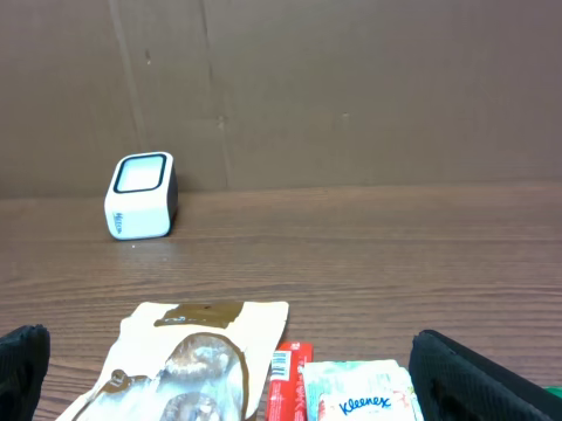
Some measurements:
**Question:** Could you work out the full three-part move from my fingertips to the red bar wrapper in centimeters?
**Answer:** 4.0 cm to the right, 16.7 cm down, 11.6 cm forward

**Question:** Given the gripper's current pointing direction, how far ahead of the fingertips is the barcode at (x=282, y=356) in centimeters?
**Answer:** approx. 16.0 cm

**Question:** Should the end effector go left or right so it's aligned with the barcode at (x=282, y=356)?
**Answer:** right

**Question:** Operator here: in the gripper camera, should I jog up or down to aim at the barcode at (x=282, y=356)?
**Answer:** down

